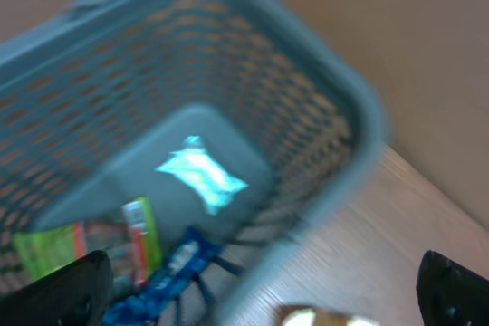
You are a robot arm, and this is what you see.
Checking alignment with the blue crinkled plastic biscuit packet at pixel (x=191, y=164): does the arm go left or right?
To reach the blue crinkled plastic biscuit packet at pixel (x=191, y=164), the hand has to go left.
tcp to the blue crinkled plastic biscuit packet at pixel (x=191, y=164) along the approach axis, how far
Looking down the gripper's axis, the fingertips are behind the blue crinkled plastic biscuit packet at pixel (x=191, y=164) by 374mm.
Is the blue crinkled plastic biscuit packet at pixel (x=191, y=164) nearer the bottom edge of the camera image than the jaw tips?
No.
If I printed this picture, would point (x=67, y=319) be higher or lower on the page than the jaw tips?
In the picture, point (x=67, y=319) appears lower than the jaw tips.
